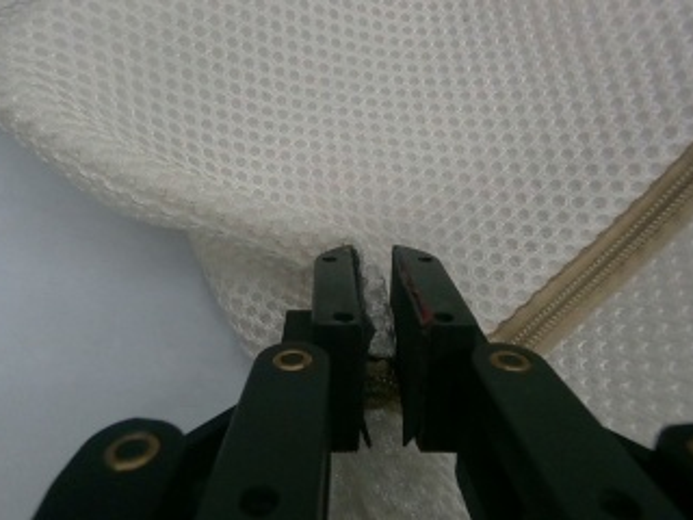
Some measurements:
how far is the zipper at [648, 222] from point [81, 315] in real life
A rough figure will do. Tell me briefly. The distance is about 19 cm.
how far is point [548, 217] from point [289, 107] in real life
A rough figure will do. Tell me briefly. The distance is about 10 cm.
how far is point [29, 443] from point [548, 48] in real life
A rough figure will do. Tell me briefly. The distance is about 23 cm.
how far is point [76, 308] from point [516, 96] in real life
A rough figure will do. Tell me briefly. The distance is about 17 cm.
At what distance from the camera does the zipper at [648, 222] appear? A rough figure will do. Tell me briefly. Roughly 16 cm.
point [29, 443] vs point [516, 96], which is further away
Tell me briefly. That's point [516, 96].
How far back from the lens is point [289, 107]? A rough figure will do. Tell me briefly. Maybe 17 cm.
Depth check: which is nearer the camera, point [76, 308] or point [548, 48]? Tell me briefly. Point [76, 308], it seems.
